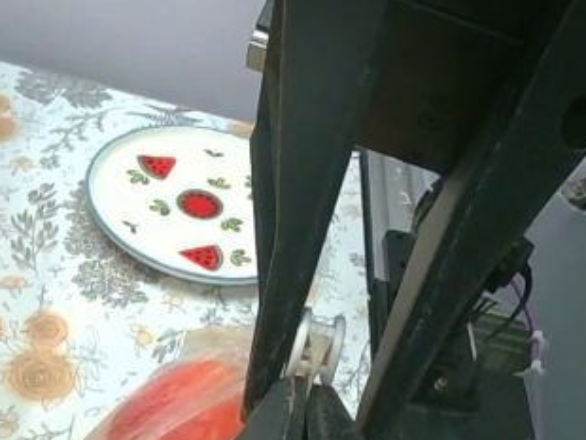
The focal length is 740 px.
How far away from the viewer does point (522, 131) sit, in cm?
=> 13.0 centimetres
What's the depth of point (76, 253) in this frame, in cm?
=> 58.2 centimetres
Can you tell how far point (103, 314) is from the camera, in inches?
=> 21.3 inches
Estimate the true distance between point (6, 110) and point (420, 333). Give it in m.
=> 0.641 metres
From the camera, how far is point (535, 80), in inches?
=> 5.0 inches
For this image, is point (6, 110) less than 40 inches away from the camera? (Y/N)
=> Y
